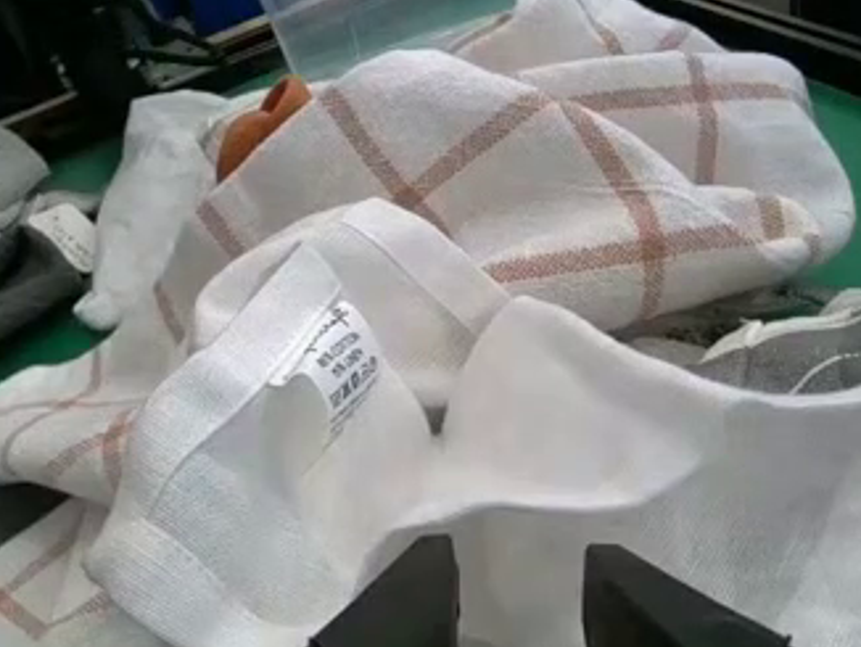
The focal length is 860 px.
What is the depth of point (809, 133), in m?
0.31
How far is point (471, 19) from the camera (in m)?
0.52
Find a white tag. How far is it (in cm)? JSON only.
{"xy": [62, 223], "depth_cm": 52.1}
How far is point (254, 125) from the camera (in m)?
0.28
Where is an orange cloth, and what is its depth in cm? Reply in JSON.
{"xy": [249, 130], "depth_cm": 28.1}
